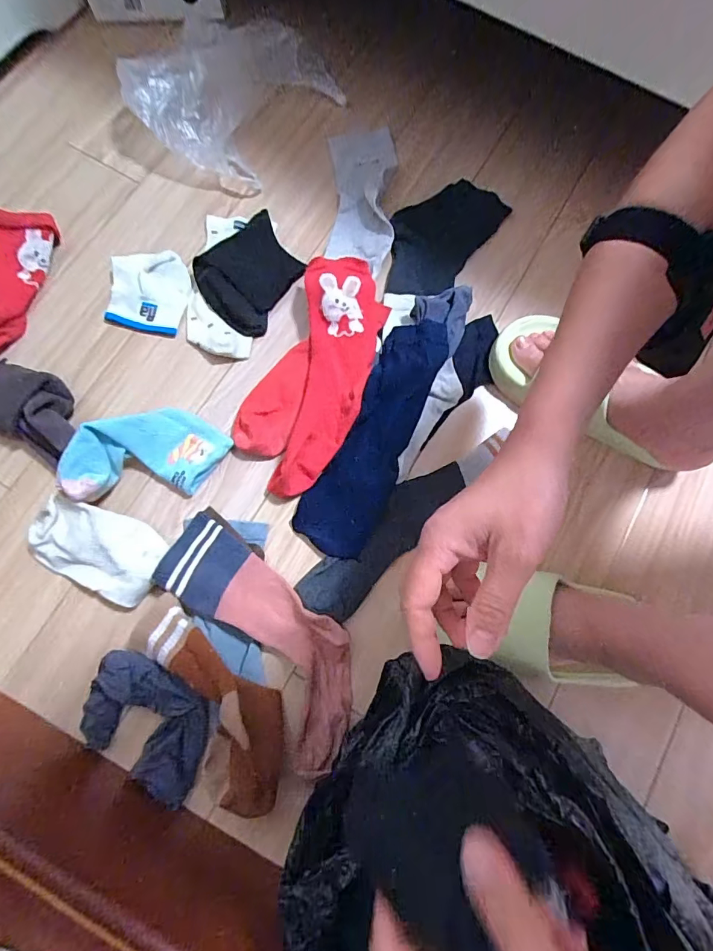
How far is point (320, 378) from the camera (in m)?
0.48
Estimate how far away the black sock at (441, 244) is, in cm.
58.5
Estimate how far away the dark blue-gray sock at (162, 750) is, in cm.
43.4
